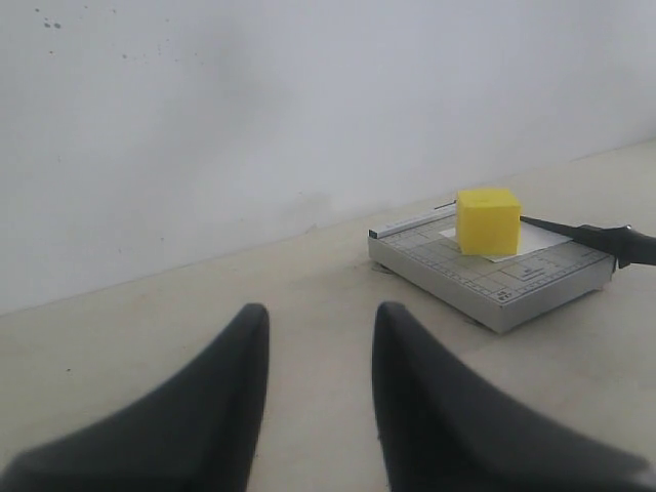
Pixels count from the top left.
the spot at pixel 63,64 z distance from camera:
555 mm
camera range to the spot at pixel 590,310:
524 mm
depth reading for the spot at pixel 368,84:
744 mm
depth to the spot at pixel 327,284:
624 mm
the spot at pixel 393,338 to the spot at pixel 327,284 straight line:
520 mm
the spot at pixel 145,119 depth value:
612 mm
